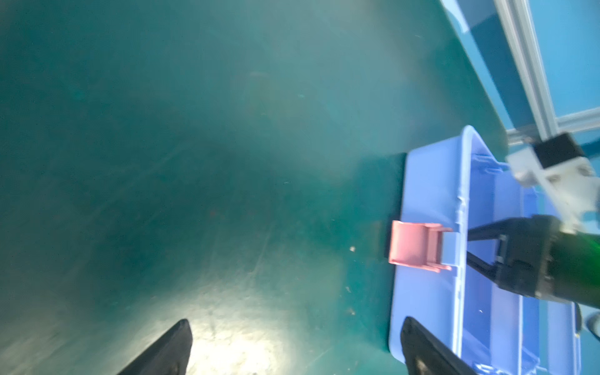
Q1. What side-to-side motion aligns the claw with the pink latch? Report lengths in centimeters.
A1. Right by 13.1 cm

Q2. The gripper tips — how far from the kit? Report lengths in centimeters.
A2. Approximately 21.1 cm

